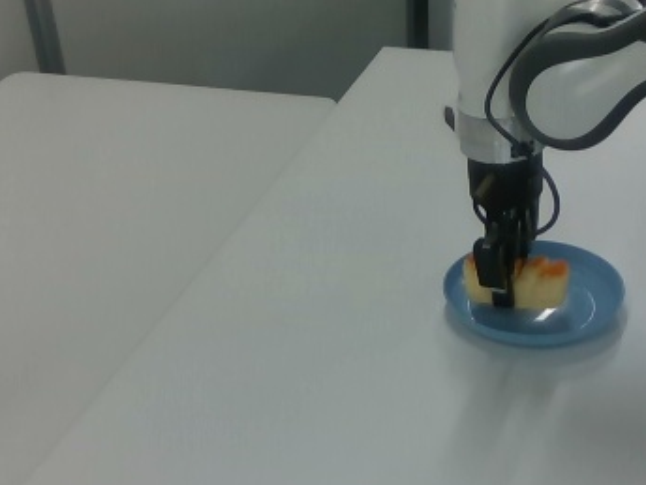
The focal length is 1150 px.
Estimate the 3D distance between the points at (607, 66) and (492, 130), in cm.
17.2
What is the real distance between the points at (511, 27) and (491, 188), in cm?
16.8
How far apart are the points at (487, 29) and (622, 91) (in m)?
0.154
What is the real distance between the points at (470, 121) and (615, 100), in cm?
18.2
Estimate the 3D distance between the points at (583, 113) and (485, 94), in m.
0.143
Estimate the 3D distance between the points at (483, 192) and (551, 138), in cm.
16.5
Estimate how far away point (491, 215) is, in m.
1.153
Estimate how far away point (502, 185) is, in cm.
112.8
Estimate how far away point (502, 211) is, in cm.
114.5
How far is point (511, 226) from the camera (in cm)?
116.9
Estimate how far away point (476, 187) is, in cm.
114.8
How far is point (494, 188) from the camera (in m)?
1.133
